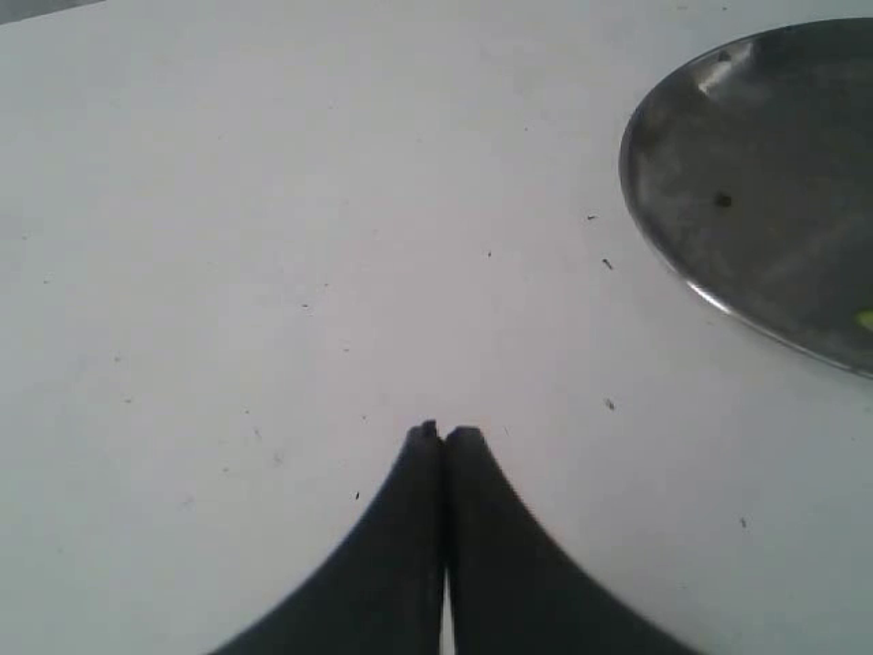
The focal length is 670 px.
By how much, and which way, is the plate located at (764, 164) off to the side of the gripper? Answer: right: 15.5 centimetres
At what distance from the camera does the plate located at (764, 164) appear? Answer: ~32.2 centimetres
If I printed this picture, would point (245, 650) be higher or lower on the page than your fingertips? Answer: lower
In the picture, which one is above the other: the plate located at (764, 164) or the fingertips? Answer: the plate located at (764, 164)
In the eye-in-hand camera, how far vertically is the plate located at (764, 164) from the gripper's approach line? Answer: up: 1.8 centimetres
